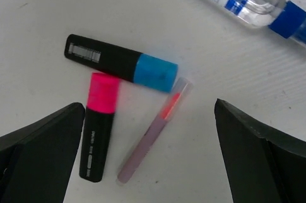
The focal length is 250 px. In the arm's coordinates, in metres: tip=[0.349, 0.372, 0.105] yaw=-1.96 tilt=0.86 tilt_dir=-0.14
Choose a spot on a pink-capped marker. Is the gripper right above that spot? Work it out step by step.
Pink-capped marker: at (98, 136)
Where the gripper would land: (174, 93)
Offset right in the picture ≈ -0.068 m
Offset up in the picture ≈ -0.039 m
Picture right, in the arm's axes = (cos(yaw), sin(yaw)) = (cos(-1.96), sin(-1.96)) = (-0.379, -0.925)
Picture up, in the arm's axes = (-sin(yaw), cos(yaw)) = (0.925, -0.379)
Move = offset right × picture right + offset up × picture up = -0.068 × (-0.379, -0.925) + (-0.039) × (0.925, -0.379) = (-0.010, 0.078) m
Goal = tip + move = (0.349, 0.372) + (-0.010, 0.078) = (0.339, 0.450) m
Distance to move = √((-0.010)² + 0.078²) = 0.079 m
Lined up (within 0.02 m)? 0.079 ≥ 0.02, so no
